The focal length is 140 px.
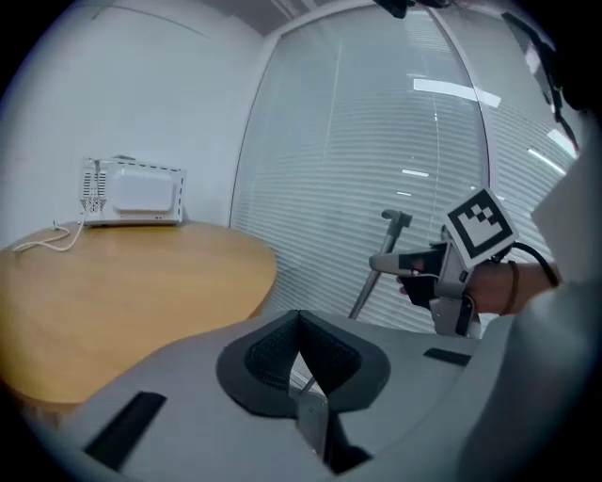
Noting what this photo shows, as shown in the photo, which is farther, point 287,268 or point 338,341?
point 287,268

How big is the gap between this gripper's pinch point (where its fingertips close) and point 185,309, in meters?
0.17

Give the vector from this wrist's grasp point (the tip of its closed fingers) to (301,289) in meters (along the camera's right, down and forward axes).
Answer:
(-0.003, 0.139, 0.433)

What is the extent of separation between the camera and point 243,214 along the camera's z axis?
723 millimetres

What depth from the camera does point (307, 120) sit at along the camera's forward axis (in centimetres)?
48.1

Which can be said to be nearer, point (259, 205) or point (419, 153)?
point (419, 153)

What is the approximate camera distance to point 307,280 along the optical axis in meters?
0.53

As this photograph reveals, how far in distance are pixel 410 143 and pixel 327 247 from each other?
1.382ft

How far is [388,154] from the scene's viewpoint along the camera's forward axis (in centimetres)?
34.7

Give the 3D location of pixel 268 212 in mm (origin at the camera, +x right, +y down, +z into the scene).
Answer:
(-142, -128, 616)

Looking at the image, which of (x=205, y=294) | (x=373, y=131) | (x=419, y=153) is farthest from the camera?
(x=373, y=131)

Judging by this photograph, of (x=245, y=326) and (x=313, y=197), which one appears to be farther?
(x=313, y=197)

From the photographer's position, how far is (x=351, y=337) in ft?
0.21

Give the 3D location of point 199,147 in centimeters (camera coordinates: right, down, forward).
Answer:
(-59.6, -55.8, 64.6)

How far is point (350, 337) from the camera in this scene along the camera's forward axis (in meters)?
0.07

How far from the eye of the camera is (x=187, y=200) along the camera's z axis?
686 mm

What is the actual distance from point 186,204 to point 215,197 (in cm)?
18.1

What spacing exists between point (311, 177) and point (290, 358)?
51.7cm

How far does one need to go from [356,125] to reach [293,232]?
1.490 feet

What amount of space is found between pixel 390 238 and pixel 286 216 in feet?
1.40

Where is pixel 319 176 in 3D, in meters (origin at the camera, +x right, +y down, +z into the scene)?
(0.068, -0.230, 0.475)

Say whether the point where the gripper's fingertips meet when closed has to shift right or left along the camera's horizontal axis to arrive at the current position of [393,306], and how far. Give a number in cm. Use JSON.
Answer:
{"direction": "right", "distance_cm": 27.2}

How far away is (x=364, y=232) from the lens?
40.6 cm

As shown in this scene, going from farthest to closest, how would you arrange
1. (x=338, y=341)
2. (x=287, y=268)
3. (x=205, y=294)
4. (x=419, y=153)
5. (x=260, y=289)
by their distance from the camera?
(x=287, y=268)
(x=419, y=153)
(x=260, y=289)
(x=205, y=294)
(x=338, y=341)

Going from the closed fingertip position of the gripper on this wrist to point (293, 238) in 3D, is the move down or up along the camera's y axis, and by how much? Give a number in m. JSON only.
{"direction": "up", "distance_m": 0.062}

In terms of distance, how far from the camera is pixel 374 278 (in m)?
0.21

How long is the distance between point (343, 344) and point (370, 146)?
1.671ft
